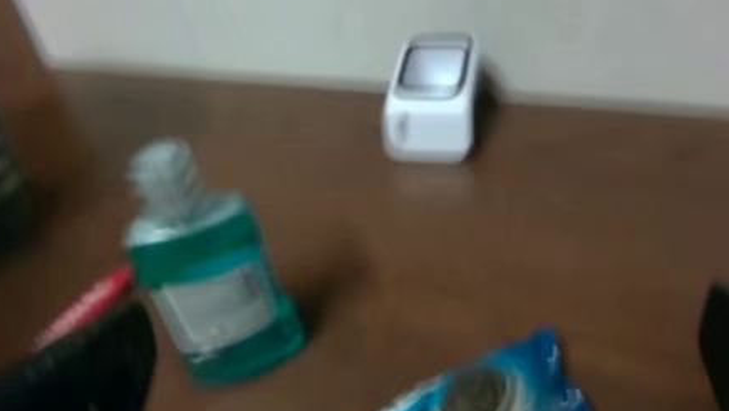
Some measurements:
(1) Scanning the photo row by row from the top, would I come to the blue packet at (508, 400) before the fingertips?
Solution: No.
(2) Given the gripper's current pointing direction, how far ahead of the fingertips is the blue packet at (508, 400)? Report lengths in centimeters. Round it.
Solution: Roughly 14 cm.
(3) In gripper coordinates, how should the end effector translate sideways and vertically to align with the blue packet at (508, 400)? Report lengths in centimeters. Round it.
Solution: It's 5 cm to the right and 18 cm down.
